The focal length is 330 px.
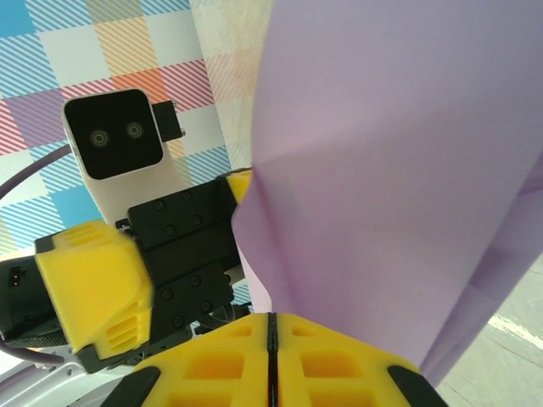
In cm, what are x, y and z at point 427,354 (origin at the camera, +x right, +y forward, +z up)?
(8.9, 18.4, -8.4)

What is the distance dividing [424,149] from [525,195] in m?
0.045

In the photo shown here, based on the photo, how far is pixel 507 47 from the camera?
0.405 ft

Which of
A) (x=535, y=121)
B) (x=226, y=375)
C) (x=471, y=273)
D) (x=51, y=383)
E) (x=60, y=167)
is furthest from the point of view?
(x=60, y=167)

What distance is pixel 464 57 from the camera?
13.7cm

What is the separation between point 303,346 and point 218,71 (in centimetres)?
51.3

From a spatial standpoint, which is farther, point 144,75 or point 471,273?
point 144,75

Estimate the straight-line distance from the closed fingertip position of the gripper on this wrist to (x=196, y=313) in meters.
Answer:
0.092

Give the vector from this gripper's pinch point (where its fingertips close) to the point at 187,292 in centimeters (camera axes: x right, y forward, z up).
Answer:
(-4.3, 8.1, -1.1)

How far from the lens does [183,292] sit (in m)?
0.173

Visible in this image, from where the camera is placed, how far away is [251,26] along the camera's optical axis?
1.114 feet

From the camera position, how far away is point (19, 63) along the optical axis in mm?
537

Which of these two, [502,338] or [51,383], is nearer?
[502,338]

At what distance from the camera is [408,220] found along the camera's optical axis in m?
0.172

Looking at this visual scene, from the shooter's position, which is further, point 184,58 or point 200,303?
point 184,58

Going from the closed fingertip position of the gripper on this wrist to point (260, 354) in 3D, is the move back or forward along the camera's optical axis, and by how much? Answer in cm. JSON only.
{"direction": "back", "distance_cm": 2.5}

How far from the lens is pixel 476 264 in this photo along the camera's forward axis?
0.154 m

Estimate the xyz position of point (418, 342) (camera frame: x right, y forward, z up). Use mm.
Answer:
(83, 182, -76)

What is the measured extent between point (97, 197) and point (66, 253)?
69mm

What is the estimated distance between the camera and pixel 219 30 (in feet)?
1.454

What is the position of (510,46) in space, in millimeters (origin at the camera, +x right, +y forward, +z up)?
(90, 122, 59)

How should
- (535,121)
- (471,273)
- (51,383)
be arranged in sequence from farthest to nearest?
(51,383) → (471,273) → (535,121)

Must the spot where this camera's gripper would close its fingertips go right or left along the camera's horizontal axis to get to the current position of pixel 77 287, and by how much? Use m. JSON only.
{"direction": "left", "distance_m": 0.063}

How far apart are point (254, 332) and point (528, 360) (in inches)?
6.12

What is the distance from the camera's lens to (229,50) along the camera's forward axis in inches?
17.00

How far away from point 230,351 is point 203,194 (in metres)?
0.125

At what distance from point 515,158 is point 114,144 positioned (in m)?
0.182
